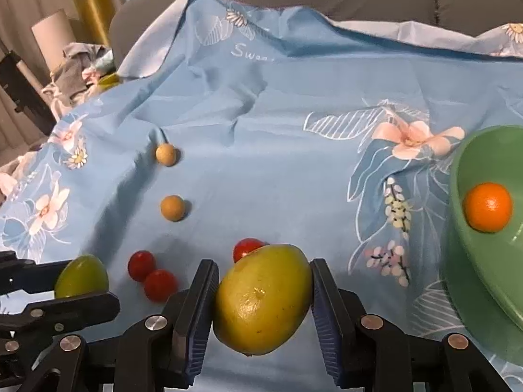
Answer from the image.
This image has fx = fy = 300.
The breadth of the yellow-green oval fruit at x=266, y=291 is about 3.4 centimeters.
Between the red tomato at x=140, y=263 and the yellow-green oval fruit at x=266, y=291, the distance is 18.3 centimeters.
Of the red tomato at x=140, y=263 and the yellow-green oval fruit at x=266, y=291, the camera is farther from the red tomato.
